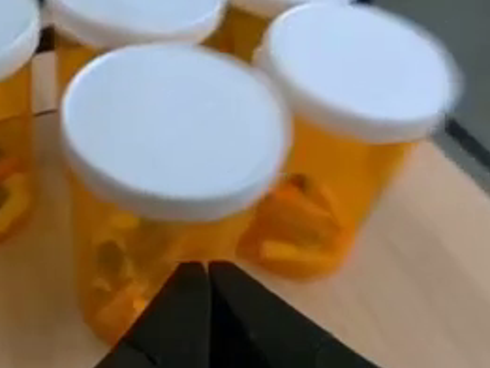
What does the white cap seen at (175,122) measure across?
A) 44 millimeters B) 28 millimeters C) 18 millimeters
A)
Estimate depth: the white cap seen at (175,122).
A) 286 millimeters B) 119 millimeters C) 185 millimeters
B)
